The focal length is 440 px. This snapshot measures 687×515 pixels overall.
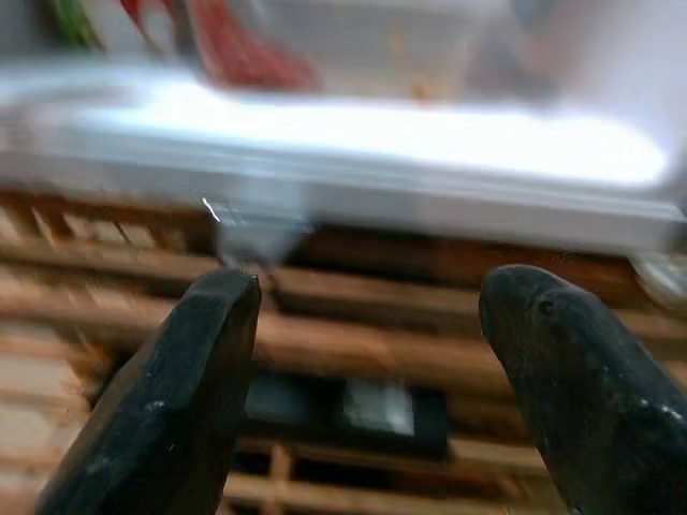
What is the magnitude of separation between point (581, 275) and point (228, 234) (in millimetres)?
171

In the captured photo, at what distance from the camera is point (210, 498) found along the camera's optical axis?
6.9cm

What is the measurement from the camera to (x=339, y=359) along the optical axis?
0.525 feet

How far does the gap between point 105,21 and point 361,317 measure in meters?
0.248

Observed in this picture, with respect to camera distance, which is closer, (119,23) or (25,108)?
(25,108)

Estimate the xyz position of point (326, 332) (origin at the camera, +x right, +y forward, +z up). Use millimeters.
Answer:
(-7, 160, -29)

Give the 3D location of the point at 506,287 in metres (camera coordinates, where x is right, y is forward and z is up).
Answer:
(0.033, 0.089, -0.007)

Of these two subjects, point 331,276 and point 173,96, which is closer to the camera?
point 331,276

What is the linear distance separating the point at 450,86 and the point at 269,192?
131 millimetres

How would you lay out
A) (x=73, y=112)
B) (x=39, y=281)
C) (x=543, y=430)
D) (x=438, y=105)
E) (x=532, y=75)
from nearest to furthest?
1. (x=543, y=430)
2. (x=39, y=281)
3. (x=73, y=112)
4. (x=438, y=105)
5. (x=532, y=75)

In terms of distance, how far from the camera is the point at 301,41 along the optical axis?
0.235 m

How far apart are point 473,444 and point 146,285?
266 millimetres

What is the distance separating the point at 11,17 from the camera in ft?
0.823

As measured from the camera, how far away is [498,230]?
0.206 meters

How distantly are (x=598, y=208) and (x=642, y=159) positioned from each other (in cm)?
3.1

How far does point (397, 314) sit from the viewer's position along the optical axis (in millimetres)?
177

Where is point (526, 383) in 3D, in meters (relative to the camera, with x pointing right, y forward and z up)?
(0.035, 0.083, -0.025)

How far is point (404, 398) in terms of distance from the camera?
0.317m

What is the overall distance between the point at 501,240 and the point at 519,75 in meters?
0.160

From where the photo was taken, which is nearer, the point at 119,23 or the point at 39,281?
the point at 39,281

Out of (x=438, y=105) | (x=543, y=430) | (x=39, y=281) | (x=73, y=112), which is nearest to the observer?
(x=543, y=430)

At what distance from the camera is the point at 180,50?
0.940ft

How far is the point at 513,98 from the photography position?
27.3 cm
